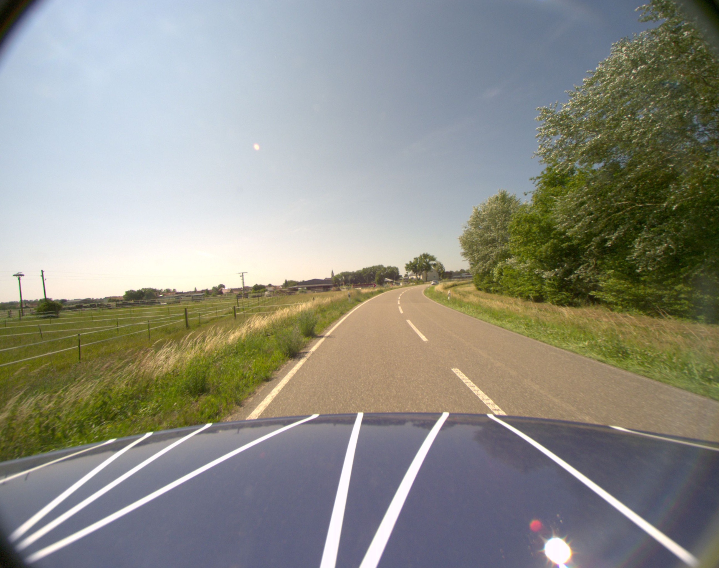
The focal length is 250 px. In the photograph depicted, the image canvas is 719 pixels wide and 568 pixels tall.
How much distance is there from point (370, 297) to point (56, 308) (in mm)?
68053

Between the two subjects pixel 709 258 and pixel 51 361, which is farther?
pixel 51 361

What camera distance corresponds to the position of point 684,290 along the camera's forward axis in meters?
10.4

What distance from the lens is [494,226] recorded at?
101 feet

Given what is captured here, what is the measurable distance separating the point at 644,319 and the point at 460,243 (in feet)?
81.7

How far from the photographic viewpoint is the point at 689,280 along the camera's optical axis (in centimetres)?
1133

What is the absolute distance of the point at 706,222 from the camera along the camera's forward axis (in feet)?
32.9

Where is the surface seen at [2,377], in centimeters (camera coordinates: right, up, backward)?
(-1479, -374, -1042)

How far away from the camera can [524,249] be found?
66.6ft

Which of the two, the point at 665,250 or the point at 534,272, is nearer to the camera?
the point at 665,250

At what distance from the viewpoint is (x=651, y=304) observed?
12.4 m

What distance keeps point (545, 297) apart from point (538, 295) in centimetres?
108

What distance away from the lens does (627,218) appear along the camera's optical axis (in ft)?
42.6

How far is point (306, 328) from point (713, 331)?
50.9ft

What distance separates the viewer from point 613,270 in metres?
14.4

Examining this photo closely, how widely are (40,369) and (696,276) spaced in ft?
90.2

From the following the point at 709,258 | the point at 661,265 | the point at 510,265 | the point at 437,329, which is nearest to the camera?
the point at 437,329

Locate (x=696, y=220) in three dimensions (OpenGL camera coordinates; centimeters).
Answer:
(1283, 251, -965)

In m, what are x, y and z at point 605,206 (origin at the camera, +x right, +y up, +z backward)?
(12.16, 3.97, -12.52)

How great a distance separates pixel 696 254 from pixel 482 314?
30.4ft

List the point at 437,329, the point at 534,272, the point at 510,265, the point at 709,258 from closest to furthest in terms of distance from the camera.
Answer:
the point at 437,329 → the point at 709,258 → the point at 534,272 → the point at 510,265

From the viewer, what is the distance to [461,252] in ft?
146

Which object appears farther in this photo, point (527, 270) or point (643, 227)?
point (527, 270)
